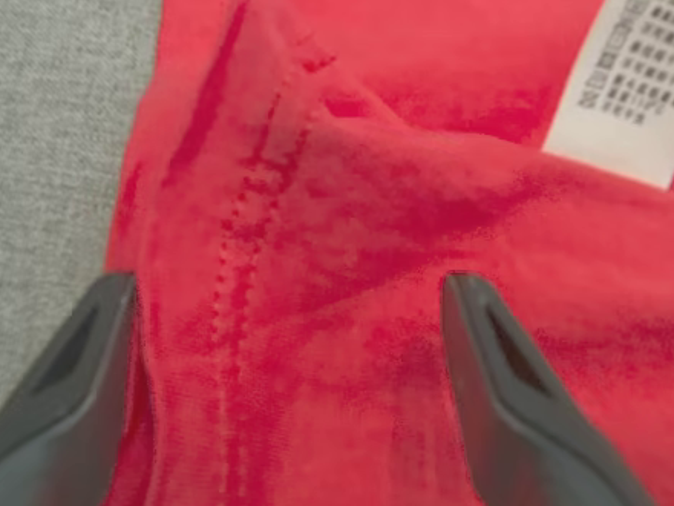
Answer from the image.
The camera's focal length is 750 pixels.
Question: How far away from the viewer does the hem seen at 236,402 sit?
Answer: 10.3cm

Question: How far does the camera sit from pixel 264,184?
Answer: 10.3cm

Question: Depth ordering question: pixel 420,232 in front of pixel 397,82 relative to the camera?
Answer: yes

Question: Range to pixel 592,249?
Answer: 12.8cm

Question: Tell me whether pixel 489,489 is closer to the camera than pixel 9,281.
Answer: yes

